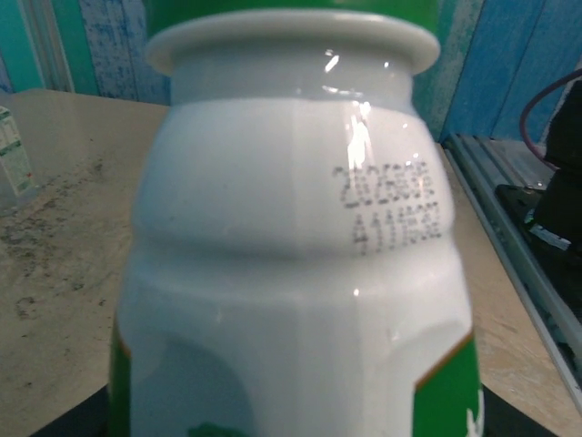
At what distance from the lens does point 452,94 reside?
1.914 ft

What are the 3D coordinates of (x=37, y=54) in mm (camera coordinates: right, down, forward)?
(-456, -294, 627)

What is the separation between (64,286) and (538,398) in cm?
32.1

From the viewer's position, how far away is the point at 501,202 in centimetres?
41.6

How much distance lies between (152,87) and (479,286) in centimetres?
63.1

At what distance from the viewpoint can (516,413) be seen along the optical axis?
0.192 feet

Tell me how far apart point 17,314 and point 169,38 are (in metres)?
0.248

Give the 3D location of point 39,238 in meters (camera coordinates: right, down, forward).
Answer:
(-0.211, 0.016, 0.293)

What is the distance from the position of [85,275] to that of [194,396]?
0.253 metres

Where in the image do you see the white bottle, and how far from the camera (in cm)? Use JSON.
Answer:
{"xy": [291, 274], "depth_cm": 5.3}

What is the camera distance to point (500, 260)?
0.331 metres

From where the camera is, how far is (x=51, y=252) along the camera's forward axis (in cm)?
27.9

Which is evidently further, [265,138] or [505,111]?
[505,111]

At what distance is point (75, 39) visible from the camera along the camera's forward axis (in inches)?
25.02

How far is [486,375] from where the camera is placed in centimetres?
22.2

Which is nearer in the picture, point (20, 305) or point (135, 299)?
point (135, 299)

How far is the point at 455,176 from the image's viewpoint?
0.472 meters

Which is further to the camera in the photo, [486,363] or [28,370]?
[486,363]
